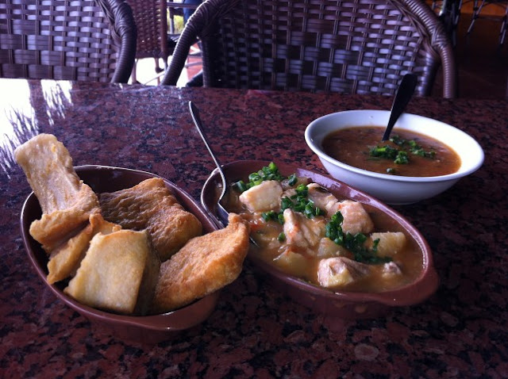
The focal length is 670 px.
The longest side of the white ceramic bowl is approximately 19cm.
Of the two, the brown ceramic dish at pixel (320, 293) and the white ceramic bowl, the farther is the white ceramic bowl.
